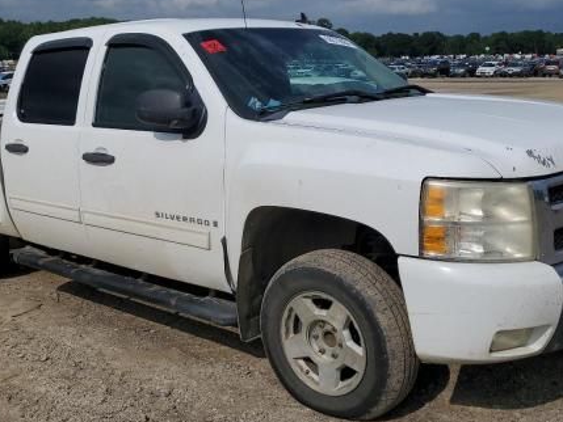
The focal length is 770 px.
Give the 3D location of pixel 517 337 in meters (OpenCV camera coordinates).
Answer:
(0.97, 0.52, 3.15)

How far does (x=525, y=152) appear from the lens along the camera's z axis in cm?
313

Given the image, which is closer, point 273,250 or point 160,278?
point 273,250

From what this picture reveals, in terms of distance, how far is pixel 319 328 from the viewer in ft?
11.9

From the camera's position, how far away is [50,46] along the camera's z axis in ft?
16.7

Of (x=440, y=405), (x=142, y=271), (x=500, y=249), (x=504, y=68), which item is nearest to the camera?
(x=500, y=249)

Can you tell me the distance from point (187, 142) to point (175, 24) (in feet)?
2.77

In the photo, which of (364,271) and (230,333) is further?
(230,333)

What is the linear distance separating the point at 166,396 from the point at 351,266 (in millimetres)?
1288

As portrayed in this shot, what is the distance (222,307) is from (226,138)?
2.97ft

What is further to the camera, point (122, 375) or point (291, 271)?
point (122, 375)

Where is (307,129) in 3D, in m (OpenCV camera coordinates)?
(0.12, -0.38, 3.57)

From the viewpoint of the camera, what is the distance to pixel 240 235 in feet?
12.5

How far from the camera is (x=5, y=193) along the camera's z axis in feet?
17.5

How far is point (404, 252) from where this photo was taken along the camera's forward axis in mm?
3199

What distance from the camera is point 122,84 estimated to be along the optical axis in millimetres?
4480

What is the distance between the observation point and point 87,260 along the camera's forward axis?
17.3 ft

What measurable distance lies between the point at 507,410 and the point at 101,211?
2.51 meters

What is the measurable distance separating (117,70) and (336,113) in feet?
4.92

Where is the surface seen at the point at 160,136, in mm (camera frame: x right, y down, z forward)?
(-646, -396, 4108)

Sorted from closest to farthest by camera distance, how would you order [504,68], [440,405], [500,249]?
[500,249], [440,405], [504,68]

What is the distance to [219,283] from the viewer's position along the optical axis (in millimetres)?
4062

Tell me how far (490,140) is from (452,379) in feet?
4.83
